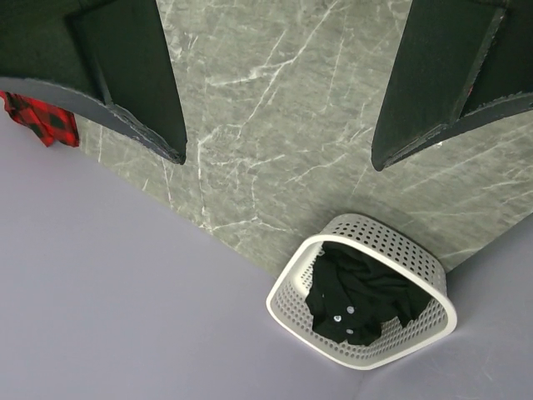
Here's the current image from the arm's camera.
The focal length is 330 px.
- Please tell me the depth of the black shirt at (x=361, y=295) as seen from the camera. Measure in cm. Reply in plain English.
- Seen from the camera, the black shirt at (x=361, y=295) lies at a depth of 52.1 cm.
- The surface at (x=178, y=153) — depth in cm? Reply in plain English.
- In this image, the depth of the surface at (x=178, y=153) is roughly 13.7 cm.
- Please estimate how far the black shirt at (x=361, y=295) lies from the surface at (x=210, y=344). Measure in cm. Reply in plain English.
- The distance of the black shirt at (x=361, y=295) from the surface at (x=210, y=344) is about 32.2 cm.
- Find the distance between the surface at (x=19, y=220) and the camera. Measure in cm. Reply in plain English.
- The surface at (x=19, y=220) lies at roughly 71.3 cm from the camera.
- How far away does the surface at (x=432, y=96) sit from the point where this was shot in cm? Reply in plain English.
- Seen from the camera, the surface at (x=432, y=96) lies at a depth of 9.7 cm.
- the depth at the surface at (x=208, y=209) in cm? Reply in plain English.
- The depth at the surface at (x=208, y=209) is 72.8 cm.
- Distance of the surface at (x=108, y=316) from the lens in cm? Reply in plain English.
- The camera sees the surface at (x=108, y=316) at a depth of 63.3 cm.
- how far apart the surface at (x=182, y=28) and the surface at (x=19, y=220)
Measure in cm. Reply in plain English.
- The segment joining the surface at (x=182, y=28) and the surface at (x=19, y=220) has a length of 57.3 cm.
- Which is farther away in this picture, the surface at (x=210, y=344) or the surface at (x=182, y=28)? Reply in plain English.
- Between the surface at (x=210, y=344) and the surface at (x=182, y=28), the one lying at greater depth is the surface at (x=210, y=344).
